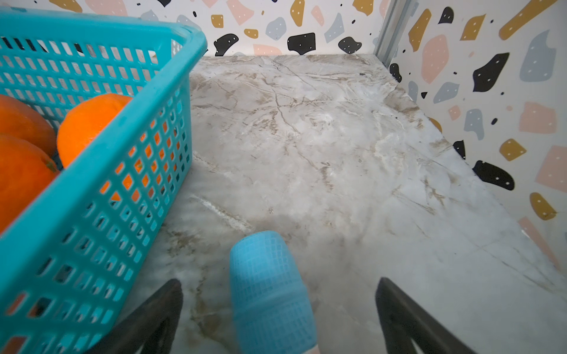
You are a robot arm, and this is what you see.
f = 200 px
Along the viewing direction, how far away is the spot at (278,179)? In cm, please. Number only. 20.1
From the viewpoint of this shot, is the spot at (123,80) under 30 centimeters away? Yes.
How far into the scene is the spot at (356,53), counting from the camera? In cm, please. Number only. 39.4
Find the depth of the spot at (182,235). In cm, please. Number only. 16.3
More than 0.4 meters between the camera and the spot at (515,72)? No.
